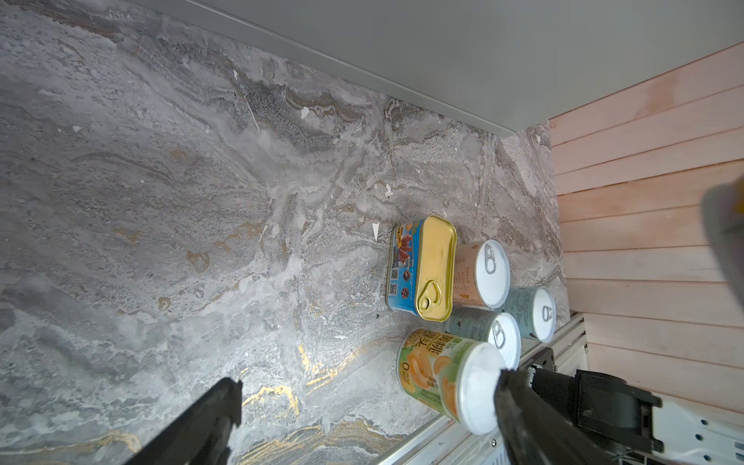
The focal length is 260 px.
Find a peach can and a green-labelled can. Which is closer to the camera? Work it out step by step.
Peach can: at (479, 273), depth ≈ 29.3 cm
Green-labelled can: at (435, 370), depth ≈ 25.2 cm
Depths: 25.2 < 29.3
Closer to the camera: green-labelled can
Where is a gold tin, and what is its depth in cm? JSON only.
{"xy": [432, 267], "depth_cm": 26.8}
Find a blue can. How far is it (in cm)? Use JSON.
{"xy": [531, 312], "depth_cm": 36.2}
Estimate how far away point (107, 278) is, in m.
0.164
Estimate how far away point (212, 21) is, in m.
0.200
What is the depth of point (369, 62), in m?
0.260
